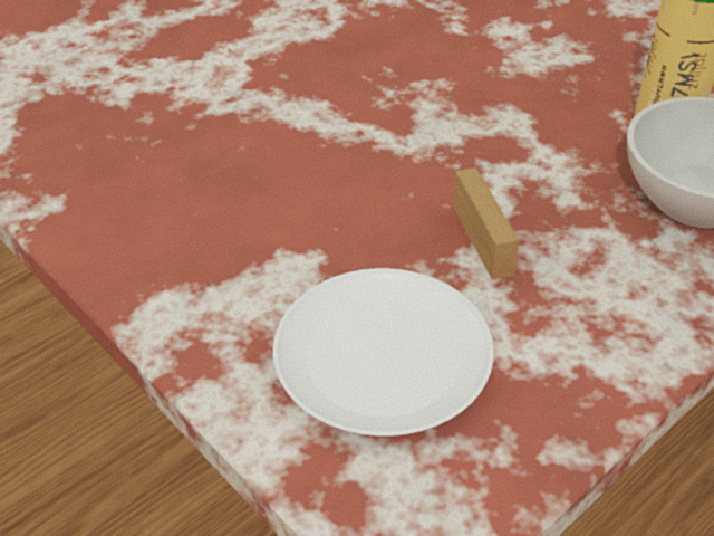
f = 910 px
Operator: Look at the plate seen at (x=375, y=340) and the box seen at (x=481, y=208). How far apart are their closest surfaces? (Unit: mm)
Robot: 34
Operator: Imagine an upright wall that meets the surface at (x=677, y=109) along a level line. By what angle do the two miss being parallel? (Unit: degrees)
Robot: 11
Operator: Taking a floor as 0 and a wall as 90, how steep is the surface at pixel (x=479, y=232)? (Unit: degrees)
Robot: 90
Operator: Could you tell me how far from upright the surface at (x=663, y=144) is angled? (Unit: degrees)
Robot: 34
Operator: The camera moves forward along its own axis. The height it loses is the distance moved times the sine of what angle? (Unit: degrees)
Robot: 44
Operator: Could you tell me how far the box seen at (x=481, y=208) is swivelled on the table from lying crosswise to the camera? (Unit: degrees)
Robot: 75
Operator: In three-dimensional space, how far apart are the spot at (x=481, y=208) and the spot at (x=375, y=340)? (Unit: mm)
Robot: 125
